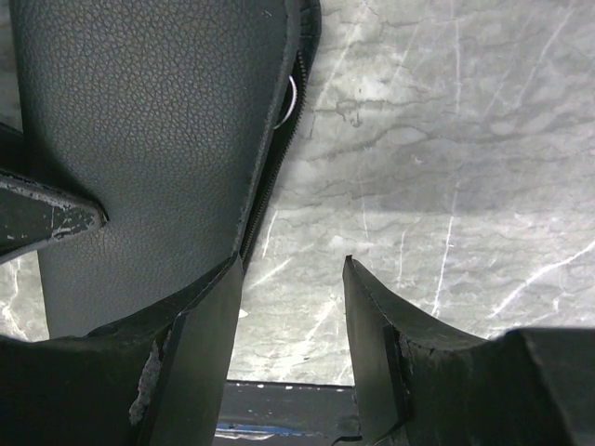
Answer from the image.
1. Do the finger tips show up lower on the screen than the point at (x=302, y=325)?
no
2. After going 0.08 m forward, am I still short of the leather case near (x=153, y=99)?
no
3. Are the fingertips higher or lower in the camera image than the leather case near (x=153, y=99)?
lower
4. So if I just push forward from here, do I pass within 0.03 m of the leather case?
no
